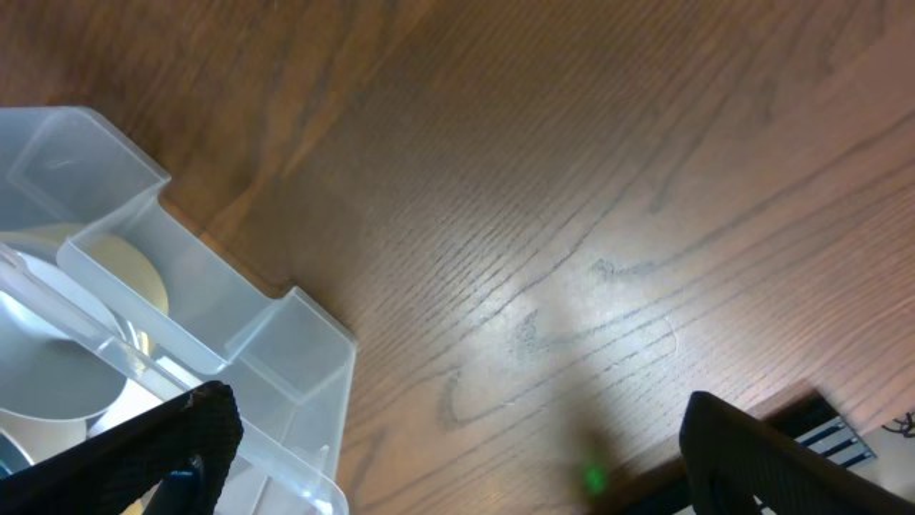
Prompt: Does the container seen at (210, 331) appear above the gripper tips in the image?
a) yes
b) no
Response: a

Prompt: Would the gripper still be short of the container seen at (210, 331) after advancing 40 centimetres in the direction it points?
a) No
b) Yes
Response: a

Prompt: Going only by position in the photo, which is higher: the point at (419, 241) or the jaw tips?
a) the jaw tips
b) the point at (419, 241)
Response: b

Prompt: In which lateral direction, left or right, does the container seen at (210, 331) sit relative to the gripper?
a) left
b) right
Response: a

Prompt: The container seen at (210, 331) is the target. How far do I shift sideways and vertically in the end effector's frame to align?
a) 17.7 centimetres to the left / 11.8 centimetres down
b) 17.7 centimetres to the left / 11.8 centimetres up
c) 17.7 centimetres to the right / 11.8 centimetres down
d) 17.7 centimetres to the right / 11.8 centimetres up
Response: a

